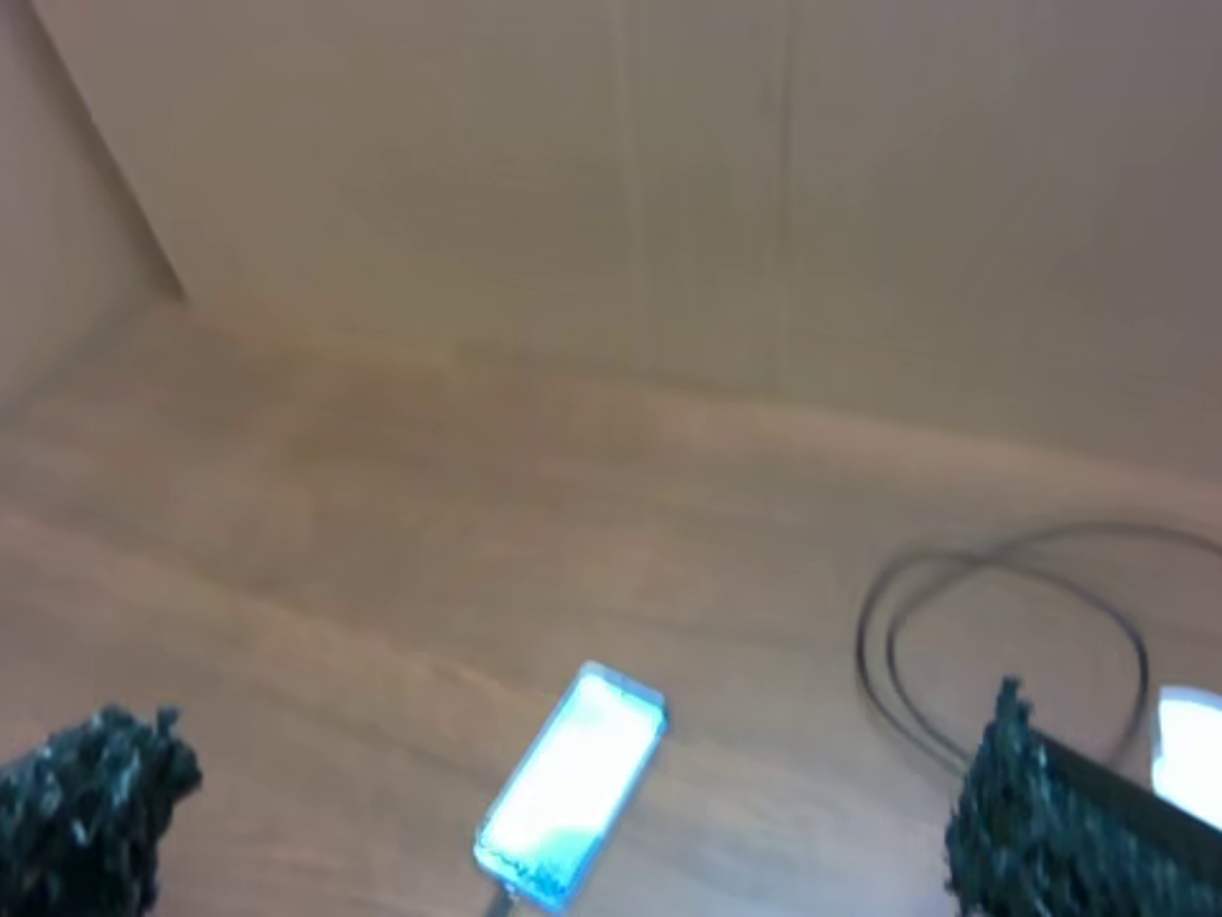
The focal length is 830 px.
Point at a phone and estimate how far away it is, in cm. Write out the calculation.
Position in the image: (548, 824)
Endpoints: (522, 759), (618, 812)
Apparent span = sqrt((618 - 522)**2 + (812 - 759)**2) = 110 px
True span ~ 7.9 cm
Depth = focal length * true span / apparent span = 830 * 7.9 / 110 = 59.6 cm
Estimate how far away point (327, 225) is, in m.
0.945
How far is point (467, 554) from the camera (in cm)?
75.8
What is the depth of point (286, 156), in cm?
89.8
